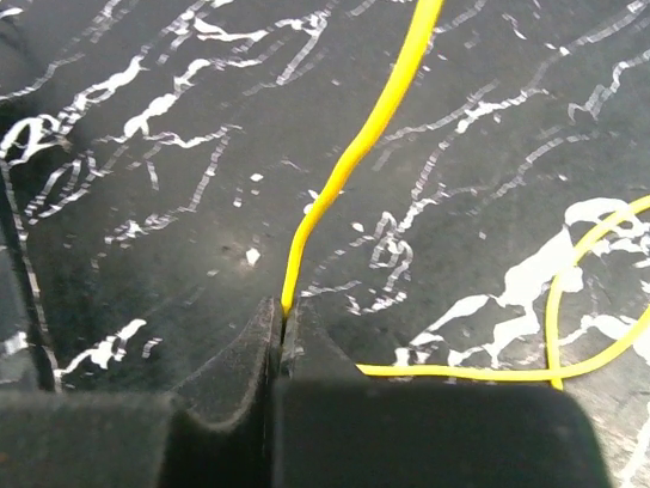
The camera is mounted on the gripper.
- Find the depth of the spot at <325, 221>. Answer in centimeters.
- 19.8 centimeters
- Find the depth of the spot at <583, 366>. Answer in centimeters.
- 15.6 centimeters
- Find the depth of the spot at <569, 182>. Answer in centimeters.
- 17.7 centimeters
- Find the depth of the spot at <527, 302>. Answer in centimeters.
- 16.7 centimeters
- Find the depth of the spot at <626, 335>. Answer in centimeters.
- 15.6 centimeters
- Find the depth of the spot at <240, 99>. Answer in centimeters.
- 23.3 centimeters
